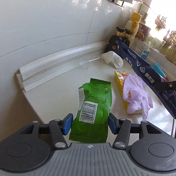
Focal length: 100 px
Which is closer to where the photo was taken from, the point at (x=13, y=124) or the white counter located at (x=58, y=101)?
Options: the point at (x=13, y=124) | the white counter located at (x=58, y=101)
the white counter located at (x=58, y=101)
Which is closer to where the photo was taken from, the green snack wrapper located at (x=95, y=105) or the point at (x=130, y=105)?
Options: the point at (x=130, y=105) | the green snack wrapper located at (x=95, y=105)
the green snack wrapper located at (x=95, y=105)
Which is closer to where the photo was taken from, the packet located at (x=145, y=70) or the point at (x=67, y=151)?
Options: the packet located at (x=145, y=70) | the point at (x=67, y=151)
the point at (x=67, y=151)
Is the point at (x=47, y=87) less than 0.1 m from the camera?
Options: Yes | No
No
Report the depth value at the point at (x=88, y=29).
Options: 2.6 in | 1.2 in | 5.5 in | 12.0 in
12.0 in
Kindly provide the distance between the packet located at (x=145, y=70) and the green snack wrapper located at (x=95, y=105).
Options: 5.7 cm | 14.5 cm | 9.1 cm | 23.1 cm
14.5 cm
